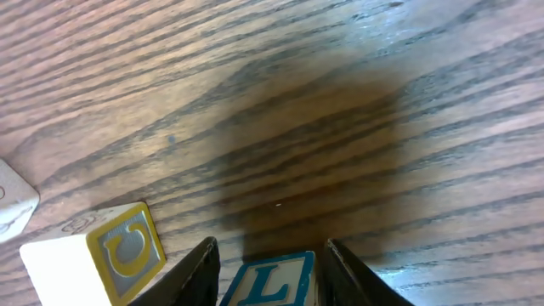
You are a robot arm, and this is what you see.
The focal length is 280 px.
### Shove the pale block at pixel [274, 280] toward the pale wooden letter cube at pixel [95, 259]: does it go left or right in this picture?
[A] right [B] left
[B] left

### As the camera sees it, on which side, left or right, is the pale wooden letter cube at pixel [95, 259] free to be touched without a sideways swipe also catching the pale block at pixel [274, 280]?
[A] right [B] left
[B] left

